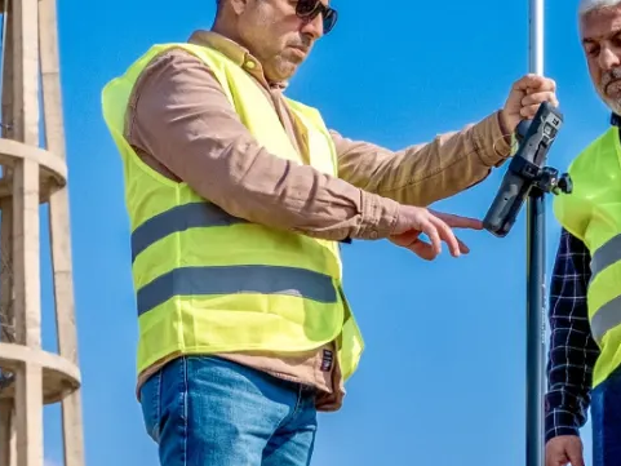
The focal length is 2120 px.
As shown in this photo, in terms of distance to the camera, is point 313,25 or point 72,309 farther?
point 72,309

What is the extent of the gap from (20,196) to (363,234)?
108 feet

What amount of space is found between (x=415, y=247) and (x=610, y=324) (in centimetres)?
67

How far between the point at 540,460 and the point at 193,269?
1211mm

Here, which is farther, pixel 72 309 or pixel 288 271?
pixel 72 309

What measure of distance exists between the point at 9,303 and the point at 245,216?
113 ft

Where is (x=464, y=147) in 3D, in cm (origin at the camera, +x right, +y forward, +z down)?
(54, 736, -30)

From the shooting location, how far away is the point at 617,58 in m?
6.79

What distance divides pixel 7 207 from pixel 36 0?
13.0 ft

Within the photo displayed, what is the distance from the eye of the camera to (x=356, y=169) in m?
7.53

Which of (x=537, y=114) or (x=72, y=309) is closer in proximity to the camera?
(x=537, y=114)

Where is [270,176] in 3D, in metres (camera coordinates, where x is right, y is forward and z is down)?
(-0.12, 6.25, -0.17)

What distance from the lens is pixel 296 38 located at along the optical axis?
692cm

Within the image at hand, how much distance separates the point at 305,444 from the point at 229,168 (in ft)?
2.89

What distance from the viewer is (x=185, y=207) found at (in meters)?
6.43

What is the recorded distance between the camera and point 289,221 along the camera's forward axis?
6252 millimetres

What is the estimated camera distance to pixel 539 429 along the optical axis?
6.51 meters

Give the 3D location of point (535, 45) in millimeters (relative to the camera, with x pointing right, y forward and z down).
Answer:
(746, 7003, -621)

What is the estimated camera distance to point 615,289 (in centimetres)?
663

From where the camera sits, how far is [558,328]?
7.10 m

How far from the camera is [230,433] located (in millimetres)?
6126
